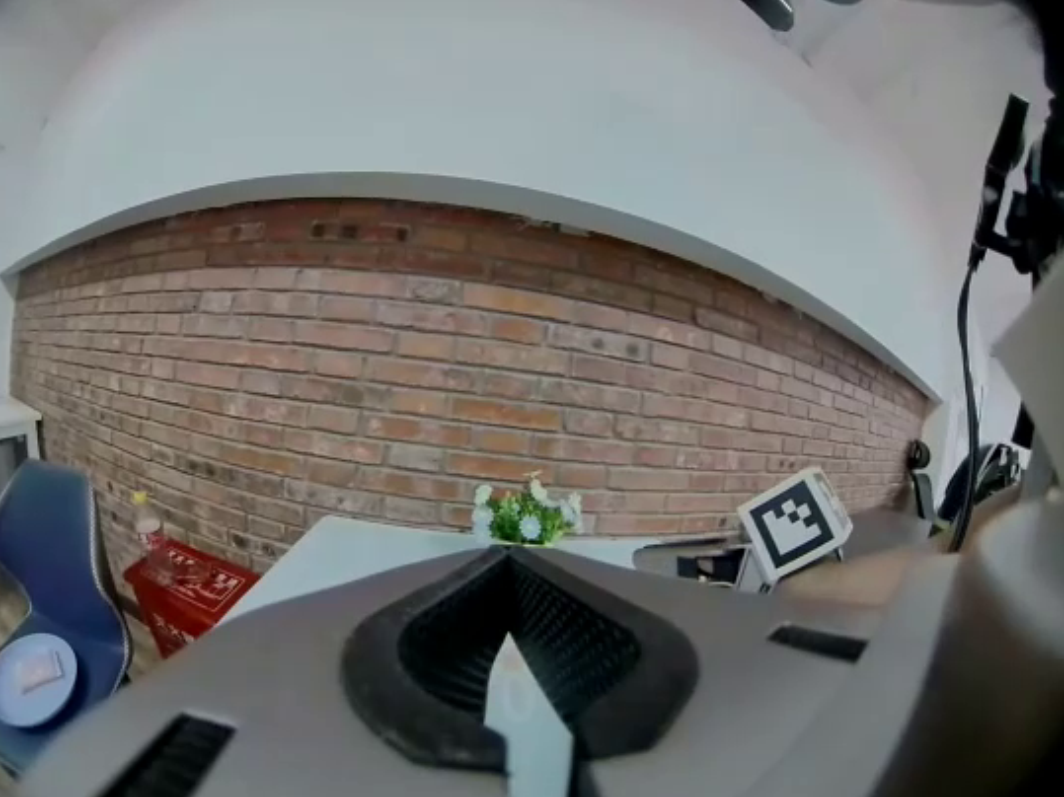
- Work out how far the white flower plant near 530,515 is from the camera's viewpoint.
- 44.6 centimetres
